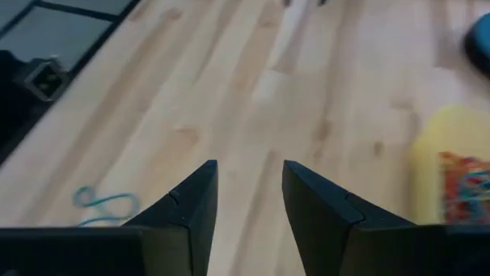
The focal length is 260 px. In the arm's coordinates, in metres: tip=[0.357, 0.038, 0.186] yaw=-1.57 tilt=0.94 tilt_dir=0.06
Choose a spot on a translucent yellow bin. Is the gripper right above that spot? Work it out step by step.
Translucent yellow bin: at (456, 133)
Spot straight below the gripper: (257, 250)
Offset right in the image: about 0.228 m
Offset up in the image: about 0.110 m
Image right, in the arm's axes = (cos(yaw), sin(yaw)) = (cos(-1.57), sin(-1.57)) = (0.001, -1.000)
Image up, in the arm's axes = (-sin(yaw), cos(yaw)) = (1.000, 0.001)
Move = offset right * image right + offset up * image up = 0.228 * (0.001, -1.000) + 0.110 * (1.000, 0.001) = (0.110, -0.228) m
New position = tip + move = (0.357, 0.038) + (0.110, -0.228) = (0.467, -0.190) m
Distance to move = sqrt(0.110^2 + (-0.228)^2) = 0.253 m
Lined up (within 0.02 m)? 0.253 >= 0.02, so no
